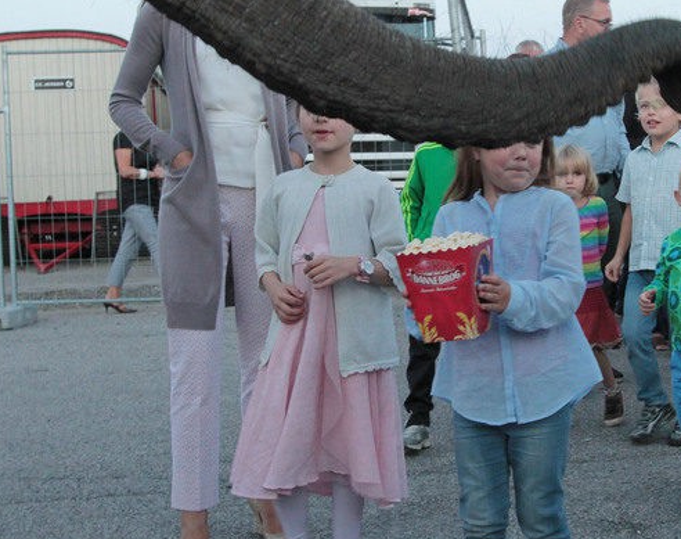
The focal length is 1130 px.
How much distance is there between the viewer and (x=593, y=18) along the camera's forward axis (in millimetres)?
6826

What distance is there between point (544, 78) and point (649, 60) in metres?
0.25

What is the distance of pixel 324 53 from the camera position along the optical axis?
201 cm

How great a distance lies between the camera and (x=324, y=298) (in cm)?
406

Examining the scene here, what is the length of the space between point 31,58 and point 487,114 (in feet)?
38.2

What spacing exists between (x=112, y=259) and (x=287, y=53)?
422 inches

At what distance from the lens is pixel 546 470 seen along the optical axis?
3.43m

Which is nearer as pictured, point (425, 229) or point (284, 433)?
point (284, 433)

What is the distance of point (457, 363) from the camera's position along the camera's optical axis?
3.57 meters

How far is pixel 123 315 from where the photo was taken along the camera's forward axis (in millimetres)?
11494

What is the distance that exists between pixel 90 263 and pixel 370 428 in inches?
402

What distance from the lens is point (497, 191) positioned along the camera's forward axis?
372 cm

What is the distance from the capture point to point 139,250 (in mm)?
12096

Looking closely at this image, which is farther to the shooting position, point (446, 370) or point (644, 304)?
point (644, 304)

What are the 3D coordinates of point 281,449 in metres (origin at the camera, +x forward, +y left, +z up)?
(3.92, 0.20, -0.62)

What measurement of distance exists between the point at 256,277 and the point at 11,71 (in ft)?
31.5

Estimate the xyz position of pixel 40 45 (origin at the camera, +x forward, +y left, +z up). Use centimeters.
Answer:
(1696, 445, 334)

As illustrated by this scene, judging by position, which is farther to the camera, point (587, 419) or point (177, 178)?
point (587, 419)

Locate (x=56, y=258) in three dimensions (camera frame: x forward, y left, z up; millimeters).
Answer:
(13537, 3362, 134)

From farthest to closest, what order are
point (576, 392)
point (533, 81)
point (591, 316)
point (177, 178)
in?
point (591, 316), point (177, 178), point (576, 392), point (533, 81)

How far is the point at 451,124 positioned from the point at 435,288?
3.90ft

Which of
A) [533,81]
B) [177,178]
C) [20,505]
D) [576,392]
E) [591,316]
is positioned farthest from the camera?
[591,316]

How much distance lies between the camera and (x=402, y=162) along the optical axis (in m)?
14.0
